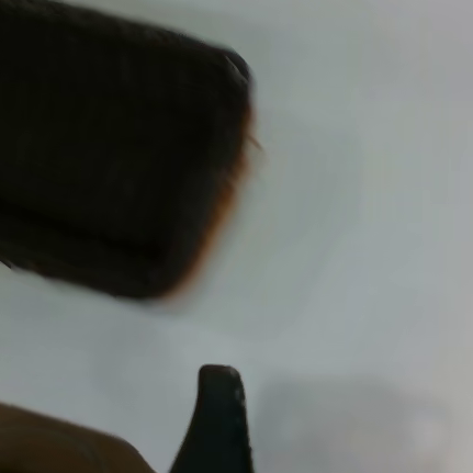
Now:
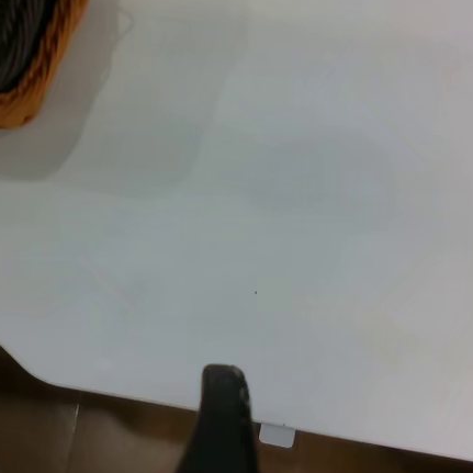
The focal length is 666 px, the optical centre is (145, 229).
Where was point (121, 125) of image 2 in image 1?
[246, 284]
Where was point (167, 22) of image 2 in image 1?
[291, 196]
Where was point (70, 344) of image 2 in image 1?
hidden
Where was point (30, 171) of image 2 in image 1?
[170, 317]
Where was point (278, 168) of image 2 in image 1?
[377, 335]
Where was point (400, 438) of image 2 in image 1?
out of view
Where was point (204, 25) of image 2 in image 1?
[323, 201]
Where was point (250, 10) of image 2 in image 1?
[365, 190]
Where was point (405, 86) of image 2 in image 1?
out of view
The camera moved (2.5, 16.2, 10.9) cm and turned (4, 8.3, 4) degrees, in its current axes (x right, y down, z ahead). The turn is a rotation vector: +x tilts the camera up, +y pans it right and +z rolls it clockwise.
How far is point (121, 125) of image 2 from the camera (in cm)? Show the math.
Match in image 1: (246, 284)
Lens distortion: small
Without the rotation = (246, 284) rotated by (-4, -8.3, -4) degrees = (154, 326)
Parallax in y = 326 - 125 = 201 px
Pixels from centre = 326 - 229 = 97 px
Depth = (focal length × move down - pixels from centre × move ahead) / parallax = (666 × 16.2 - 97 × 10.9) / 201 = (10789.2 - 1057.3) / 201 = 9731.9 / 201 = 48.4 cm
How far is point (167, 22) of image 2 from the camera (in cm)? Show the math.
Match in image 1: (291, 196)
Lens distortion: small
Without the rotation = (291, 196) rotated by (-4, -8.3, -4) degrees = (191, 236)
Parallax in y = 236 - 22 = 214 px
Pixels from centre = 236 - 229 = 7 px
Depth = (focal length × move down - pixels from centre × move ahead) / parallax = (666 × 16.2 - 7 × 10.9) / 214 = (10789.2 - 76.3) / 214 = 10712.9 / 214 = 50.1 cm
